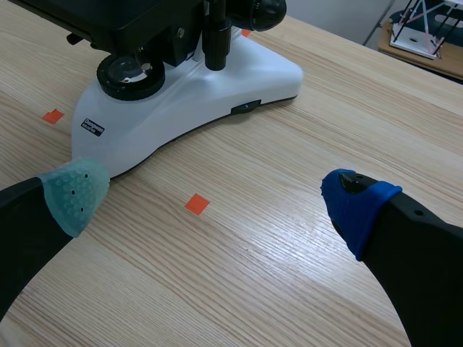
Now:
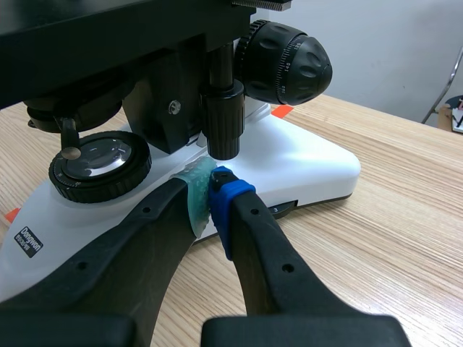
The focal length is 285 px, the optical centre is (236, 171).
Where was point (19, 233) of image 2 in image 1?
[84, 123]
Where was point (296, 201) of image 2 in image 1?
[260, 100]
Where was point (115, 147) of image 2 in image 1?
[138, 61]
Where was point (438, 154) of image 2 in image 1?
[360, 67]
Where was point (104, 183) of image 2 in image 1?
[141, 86]
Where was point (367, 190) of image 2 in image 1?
[308, 93]
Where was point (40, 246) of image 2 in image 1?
[103, 129]
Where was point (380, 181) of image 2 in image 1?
[318, 87]
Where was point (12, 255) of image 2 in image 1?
[84, 136]
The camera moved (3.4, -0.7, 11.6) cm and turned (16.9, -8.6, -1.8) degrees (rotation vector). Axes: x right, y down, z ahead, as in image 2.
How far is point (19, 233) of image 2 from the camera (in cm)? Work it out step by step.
Match in image 1: (84, 123)
Lens distortion: small
Corrected for the turn = (84, 123) rotated by (-16.9, 8.6, 1.8) degrees = (136, 204)
Parallax in x = 136 - 19 = 117 px
Pixels from centre = 136 - 236 = -100 px
Depth = (focal length * move right - pixels from centre * move ahead) / parallax = (285 * 3.4 - (-100) * 11.6) / 117 = (969 - (-1160)) / 117 = 2129 / 117 = 18.2 cm
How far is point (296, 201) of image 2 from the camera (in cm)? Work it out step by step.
Match in image 1: (260, 100)
Lens distortion: small
Corrected for the turn = (260, 100) rotated by (-16.9, 8.6, 1.8) degrees = (304, 186)
Parallax in y = 186 - 201 = -15 px
Pixels from centre = 186 - 171 = 15 px
Depth = (focal length * move down - pixels from centre * move ahead) / parallax = (285 * (-0.7) - 15 * 11.6) / (-15) = (-199.5 - 174) / (-15) = -373.5 / (-15) = 24.9 cm
